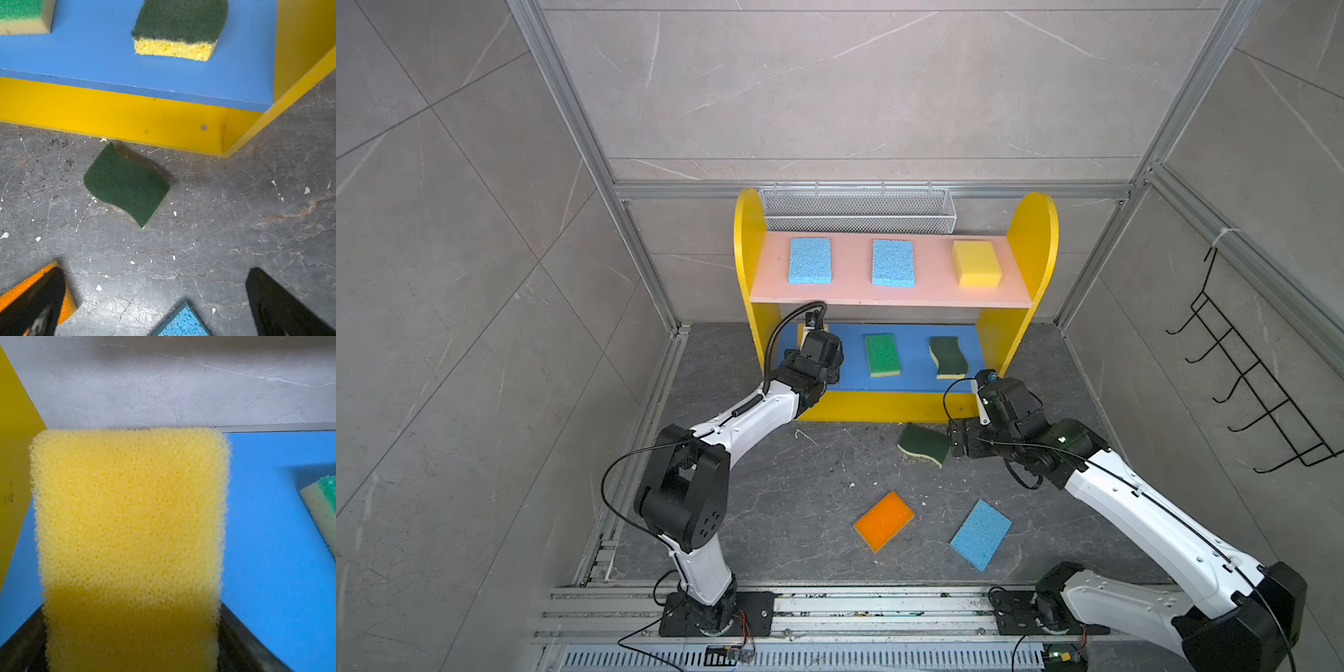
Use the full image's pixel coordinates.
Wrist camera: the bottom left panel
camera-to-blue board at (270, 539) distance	14.4 centimeters.
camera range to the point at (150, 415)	36.6 centimeters.
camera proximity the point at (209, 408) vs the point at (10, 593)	The point at (10, 593).
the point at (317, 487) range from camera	14.7 centimeters.
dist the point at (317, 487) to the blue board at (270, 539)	4.5 centimeters.
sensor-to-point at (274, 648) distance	11.8 centimeters.
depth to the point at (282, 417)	41.3 centimeters.
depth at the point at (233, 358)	30.3 centimeters.
